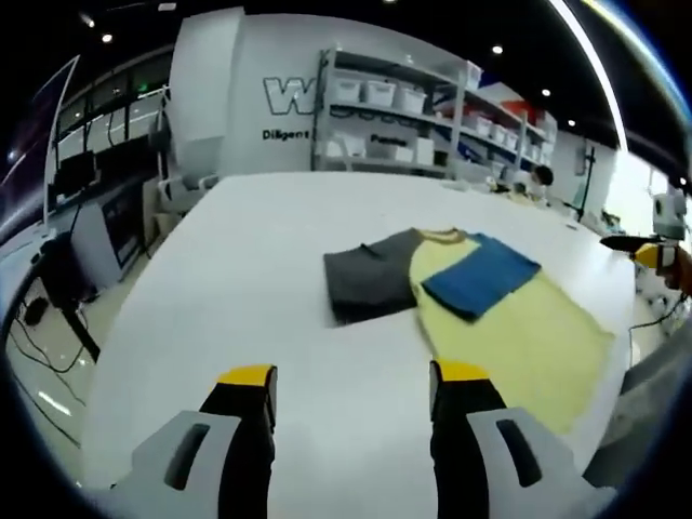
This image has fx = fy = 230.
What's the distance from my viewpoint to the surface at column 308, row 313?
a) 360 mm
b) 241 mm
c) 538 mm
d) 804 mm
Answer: b
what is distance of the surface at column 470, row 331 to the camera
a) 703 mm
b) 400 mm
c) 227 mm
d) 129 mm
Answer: c
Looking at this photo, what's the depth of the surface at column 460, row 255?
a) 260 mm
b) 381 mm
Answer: b
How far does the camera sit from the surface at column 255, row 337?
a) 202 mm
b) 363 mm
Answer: a
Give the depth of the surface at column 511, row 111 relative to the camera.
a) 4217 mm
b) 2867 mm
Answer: b
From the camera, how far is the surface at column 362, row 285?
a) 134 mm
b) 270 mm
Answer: b
